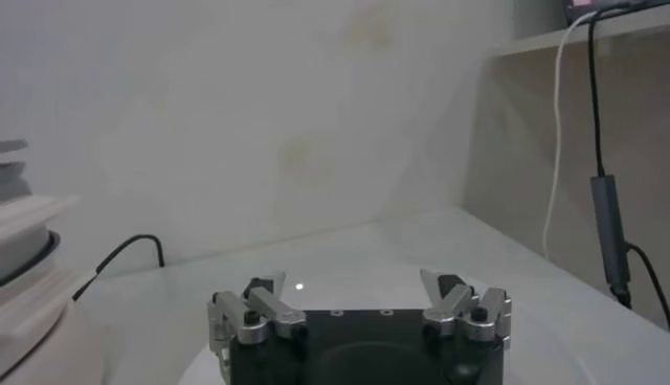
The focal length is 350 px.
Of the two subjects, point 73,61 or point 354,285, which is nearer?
point 354,285

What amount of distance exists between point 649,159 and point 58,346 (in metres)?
0.93

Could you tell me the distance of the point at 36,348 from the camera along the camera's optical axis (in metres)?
0.26

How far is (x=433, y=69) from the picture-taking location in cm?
57.5

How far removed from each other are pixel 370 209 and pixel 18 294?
1.555 feet

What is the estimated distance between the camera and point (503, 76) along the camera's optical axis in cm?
60.4

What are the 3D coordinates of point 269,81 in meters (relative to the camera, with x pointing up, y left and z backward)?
(0.179, 0.104, -0.524)

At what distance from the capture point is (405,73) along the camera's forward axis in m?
0.57

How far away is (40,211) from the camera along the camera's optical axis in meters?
0.23

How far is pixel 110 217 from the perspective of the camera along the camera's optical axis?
0.53 meters

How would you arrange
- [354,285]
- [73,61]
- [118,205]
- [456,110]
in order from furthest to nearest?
[456,110] → [118,205] → [73,61] → [354,285]

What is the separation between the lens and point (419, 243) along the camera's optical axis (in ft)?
1.72

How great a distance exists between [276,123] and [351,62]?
0.500 ft

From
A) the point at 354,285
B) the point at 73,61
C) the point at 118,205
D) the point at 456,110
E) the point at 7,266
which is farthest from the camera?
the point at 456,110

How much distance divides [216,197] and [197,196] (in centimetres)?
2.9

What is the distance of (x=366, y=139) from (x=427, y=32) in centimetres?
19.7

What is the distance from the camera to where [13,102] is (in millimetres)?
462

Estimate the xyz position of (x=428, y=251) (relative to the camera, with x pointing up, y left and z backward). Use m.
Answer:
(-0.075, -0.131, -0.495)

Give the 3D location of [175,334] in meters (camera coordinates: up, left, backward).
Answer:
(-0.157, 0.188, -0.397)

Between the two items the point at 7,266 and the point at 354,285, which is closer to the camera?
the point at 7,266

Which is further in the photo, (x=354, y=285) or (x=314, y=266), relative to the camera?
(x=314, y=266)

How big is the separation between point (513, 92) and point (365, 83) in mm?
277

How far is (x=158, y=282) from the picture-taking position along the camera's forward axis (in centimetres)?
51.9
